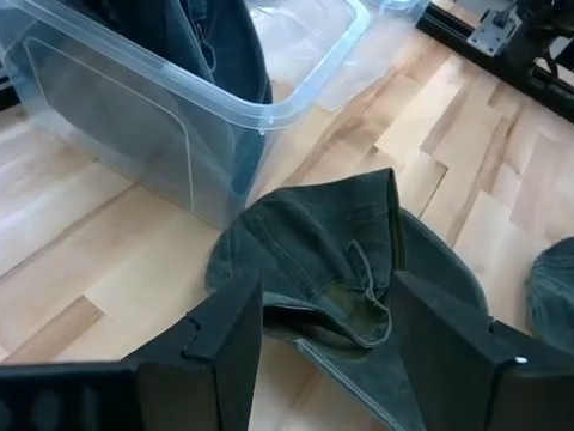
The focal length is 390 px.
- What distance separates the spot at (x=297, y=52) from the camera in m? Just the number.
= 0.519
- how far away is the spot at (x=508, y=333) from the camera in this shot
Give it in m. Just the number.
= 0.069
- Checking: how far is the spot at (x=83, y=271) from my camera right now in m? Just the number.
= 0.288
- checking depth order, the spot at (x=134, y=339) or the spot at (x=6, y=181) nearer the camera?
= spot at (x=134, y=339)
- Find the distance between the spot at (x=6, y=181) and the spot at (x=550, y=357). Give it in m. Just the number.
= 0.372
- Looking at this photo, is the spot at (x=374, y=307) or the spot at (x=550, y=357) farther from where the picture was taken?
= spot at (x=374, y=307)
- What's the as-the-crow-flies distance from the spot at (x=134, y=339) to the spot at (x=297, y=52) in m? Just the number.
= 0.411
